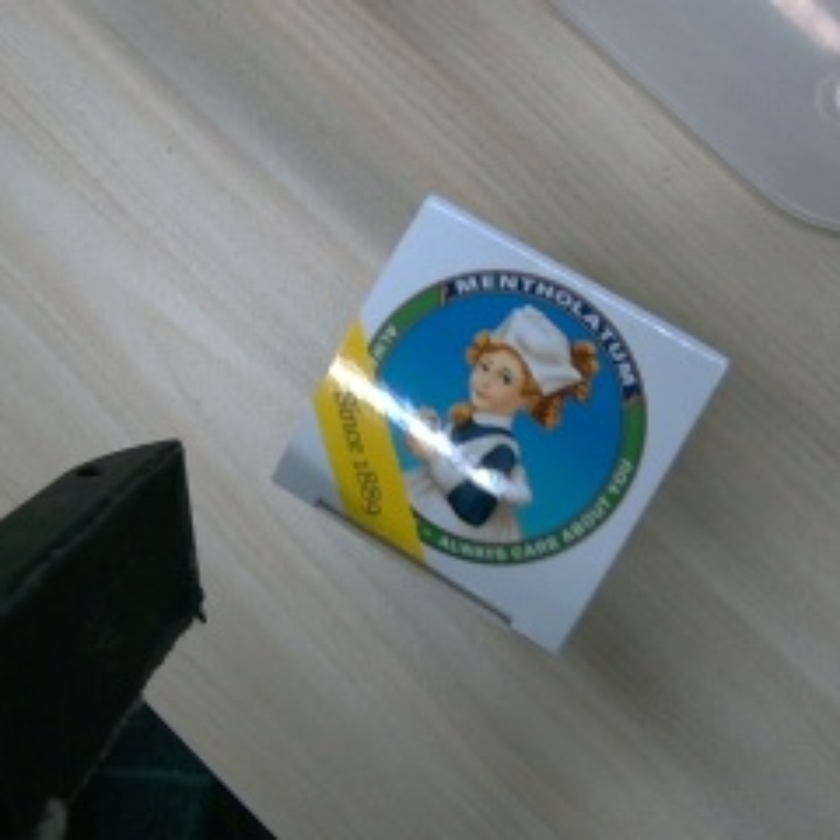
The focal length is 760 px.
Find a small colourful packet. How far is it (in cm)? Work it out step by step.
Location: (512, 397)
Edge pixels: (347, 332), (642, 506)
Apparent size = sqrt((642 - 347)^2 + (506 - 332)^2) = 342 px
True size ≈ 4.4 cm
Depth = focal length * true size / apparent size = 760 * 4.4 / 342 = 9.8 cm
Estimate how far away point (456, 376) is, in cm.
9.8
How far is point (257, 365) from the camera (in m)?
0.17
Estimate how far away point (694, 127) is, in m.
0.16
